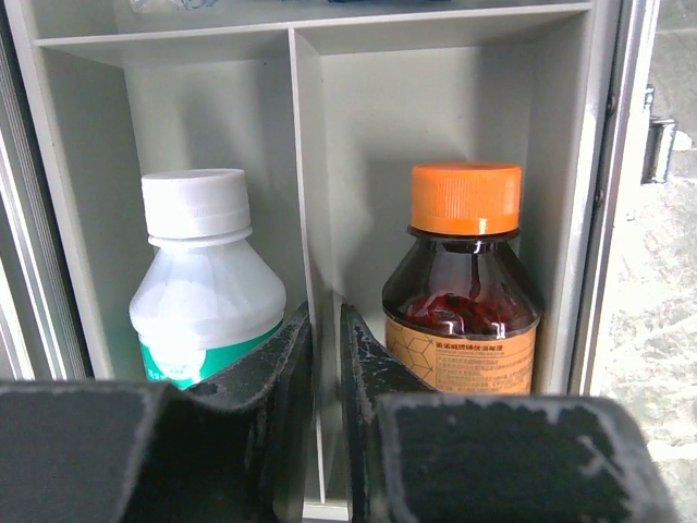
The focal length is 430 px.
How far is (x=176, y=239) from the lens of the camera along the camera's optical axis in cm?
10.7

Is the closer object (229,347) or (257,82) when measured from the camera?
(229,347)

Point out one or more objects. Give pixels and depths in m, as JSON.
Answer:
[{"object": "amber bottle", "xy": [466, 283], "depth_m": 0.106}, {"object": "divider wall", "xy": [307, 163], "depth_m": 0.112}, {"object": "white bottle", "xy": [207, 283], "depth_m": 0.109}]

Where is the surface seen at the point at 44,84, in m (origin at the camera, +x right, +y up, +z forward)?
(-0.077, 0.045, 0.107)

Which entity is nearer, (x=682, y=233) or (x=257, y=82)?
(x=257, y=82)

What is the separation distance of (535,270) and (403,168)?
5.1 centimetres

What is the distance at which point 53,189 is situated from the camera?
11.4 cm

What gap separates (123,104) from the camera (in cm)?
13.6

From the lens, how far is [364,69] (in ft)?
0.42

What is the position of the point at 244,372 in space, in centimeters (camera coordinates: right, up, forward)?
(-2.0, -2.1, 8.4)

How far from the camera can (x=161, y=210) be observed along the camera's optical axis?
4.16 inches

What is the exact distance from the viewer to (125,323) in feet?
0.45

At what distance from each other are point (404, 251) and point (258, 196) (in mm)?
52

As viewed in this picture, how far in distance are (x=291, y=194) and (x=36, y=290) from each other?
0.08 metres

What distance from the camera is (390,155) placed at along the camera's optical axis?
135 millimetres

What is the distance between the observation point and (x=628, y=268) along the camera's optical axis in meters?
0.22

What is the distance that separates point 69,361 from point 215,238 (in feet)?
0.21
